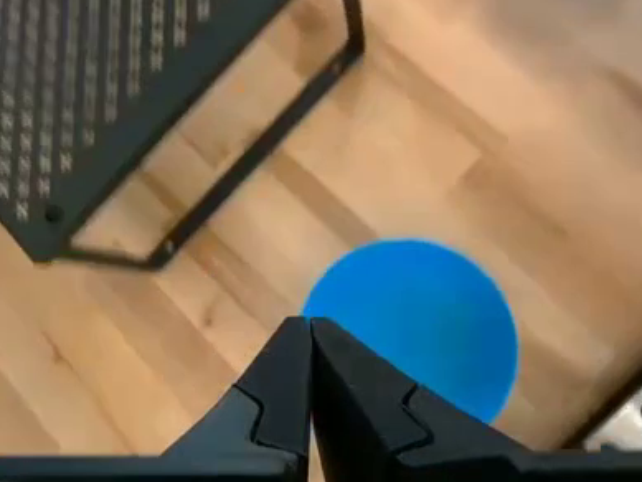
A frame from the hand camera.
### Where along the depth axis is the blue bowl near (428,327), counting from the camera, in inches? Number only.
14

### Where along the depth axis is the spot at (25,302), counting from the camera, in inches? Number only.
15

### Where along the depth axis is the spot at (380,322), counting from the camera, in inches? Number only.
14

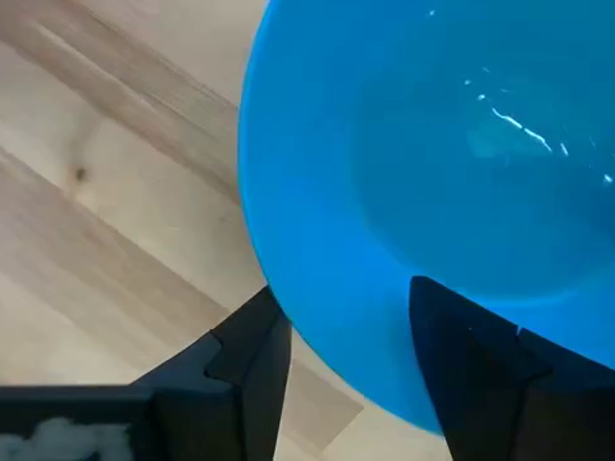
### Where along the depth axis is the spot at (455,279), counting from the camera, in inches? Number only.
5

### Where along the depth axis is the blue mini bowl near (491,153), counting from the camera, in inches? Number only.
5

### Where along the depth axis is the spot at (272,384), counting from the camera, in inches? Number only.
3

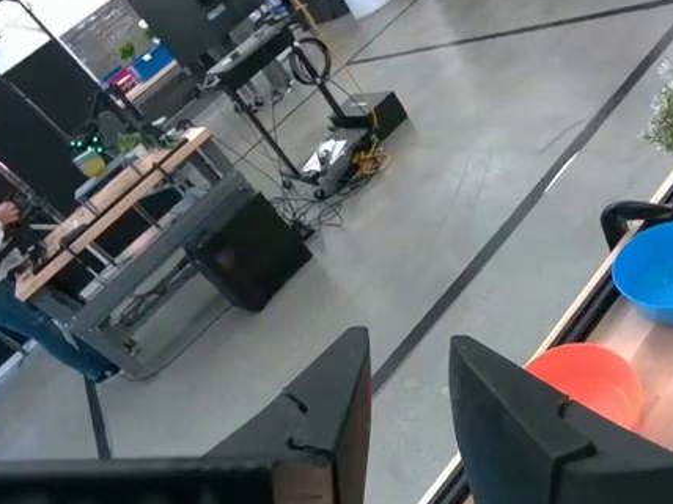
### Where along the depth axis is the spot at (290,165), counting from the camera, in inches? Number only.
135

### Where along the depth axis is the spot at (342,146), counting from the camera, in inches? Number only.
129

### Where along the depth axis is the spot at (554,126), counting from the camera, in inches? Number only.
96

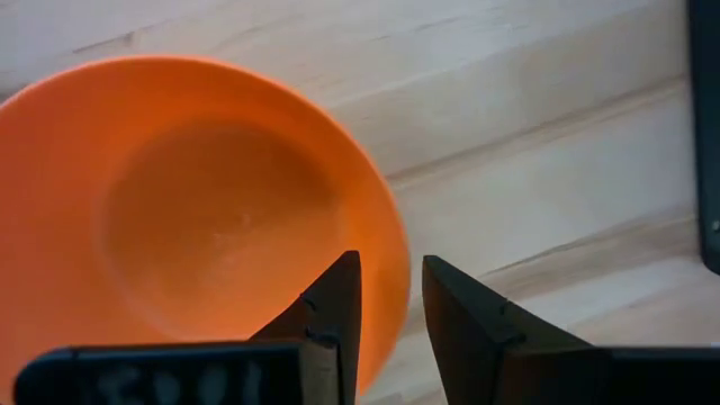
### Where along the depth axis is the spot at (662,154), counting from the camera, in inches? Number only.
6

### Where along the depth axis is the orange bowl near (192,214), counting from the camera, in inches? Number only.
5

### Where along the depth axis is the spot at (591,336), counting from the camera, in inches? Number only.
7

